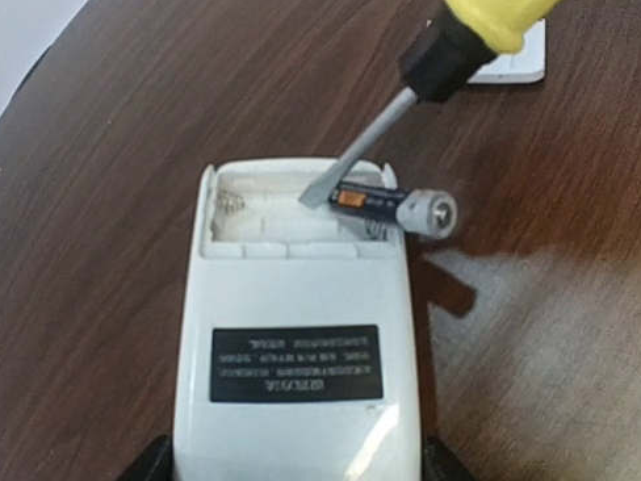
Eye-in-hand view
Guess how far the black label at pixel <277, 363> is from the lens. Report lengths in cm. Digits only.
9.2
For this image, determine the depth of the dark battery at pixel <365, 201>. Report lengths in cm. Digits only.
10.9
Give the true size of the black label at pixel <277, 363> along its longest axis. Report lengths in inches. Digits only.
1.4
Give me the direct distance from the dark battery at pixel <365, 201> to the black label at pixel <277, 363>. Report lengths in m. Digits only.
0.045
